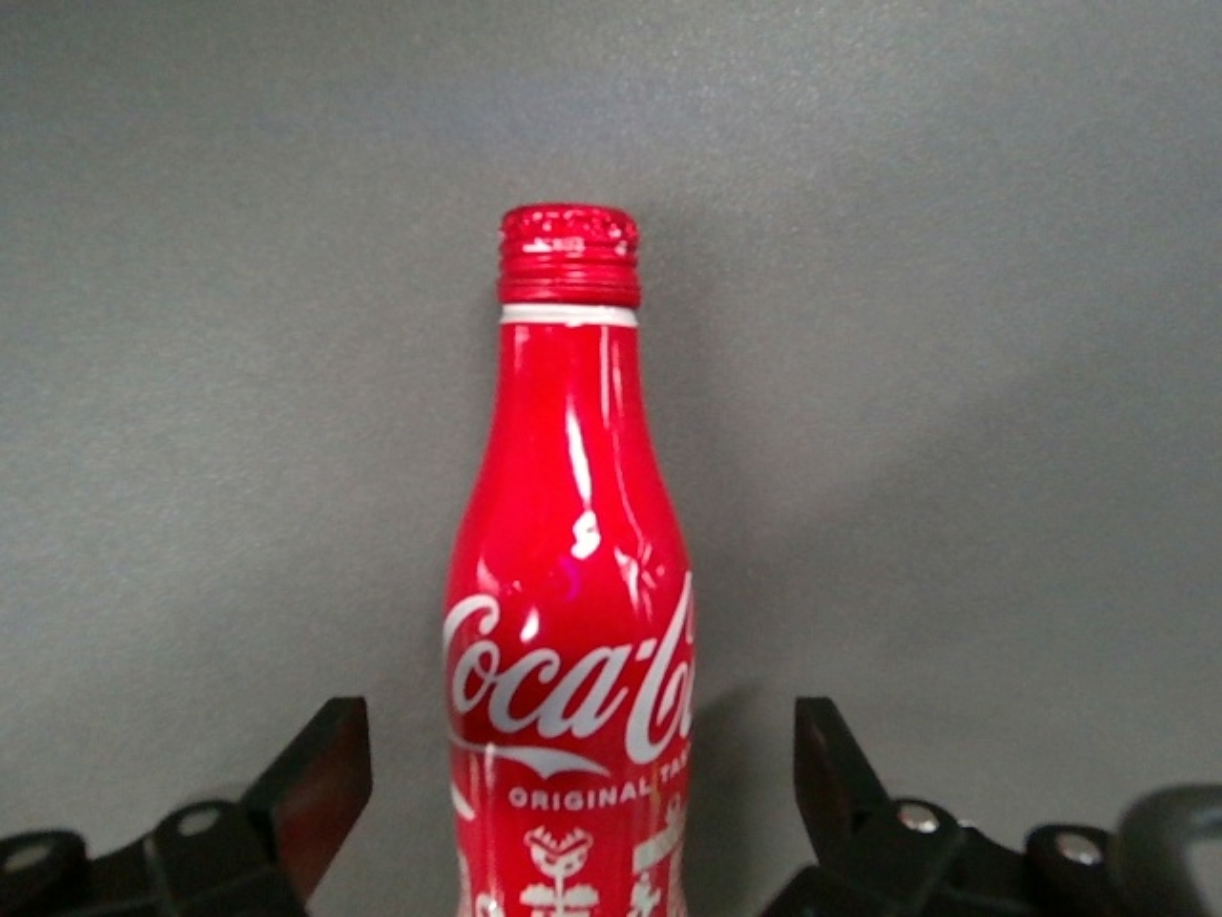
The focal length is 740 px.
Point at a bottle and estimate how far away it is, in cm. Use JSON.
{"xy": [566, 631], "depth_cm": 12.8}
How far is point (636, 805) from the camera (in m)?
0.14
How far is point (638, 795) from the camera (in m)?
0.14
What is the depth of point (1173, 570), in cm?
18.5
